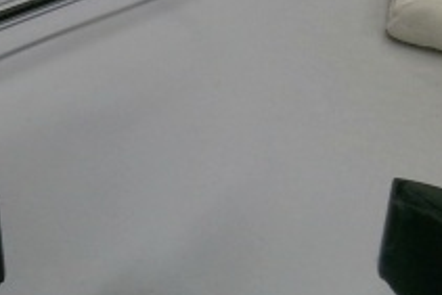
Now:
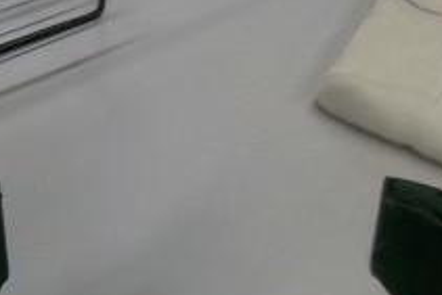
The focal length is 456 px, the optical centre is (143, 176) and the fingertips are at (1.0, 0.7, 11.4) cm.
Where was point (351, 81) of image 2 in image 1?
[425, 6]
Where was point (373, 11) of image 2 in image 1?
out of view
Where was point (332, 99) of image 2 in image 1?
[408, 25]
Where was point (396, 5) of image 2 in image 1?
out of view
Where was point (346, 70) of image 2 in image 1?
out of view
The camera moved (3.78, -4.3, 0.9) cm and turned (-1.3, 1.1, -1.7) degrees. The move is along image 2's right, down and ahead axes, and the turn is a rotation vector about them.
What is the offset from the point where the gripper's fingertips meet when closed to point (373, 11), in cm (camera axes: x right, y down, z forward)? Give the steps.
Same point in image 1: out of view, so can't triangulate
Depth ≈ 24.8 cm
Right of the camera ≈ 12.7 cm
Down from the camera ≈ -9.1 cm
Offset = (right, down, depth) - fingertips = (12.7, -9.1, 24.8) - (1.0, 0.7, 11.4) = (11.7, -9.8, 13.4) cm
Would the fingertips close on that exact spot? no
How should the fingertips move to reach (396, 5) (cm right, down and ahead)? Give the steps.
Same point in image 1: out of view, so can't triangulate
Depth ≈ 25.3 cm
Right of the camera ≈ 14.2 cm
Down from the camera ≈ -9.6 cm
Offset = (right, down, depth) - fingertips = (14.2, -9.6, 25.3) - (1.0, 0.7, 11.4) = (13.2, -10.3, 13.9) cm
Would the fingertips close on that exact spot? no
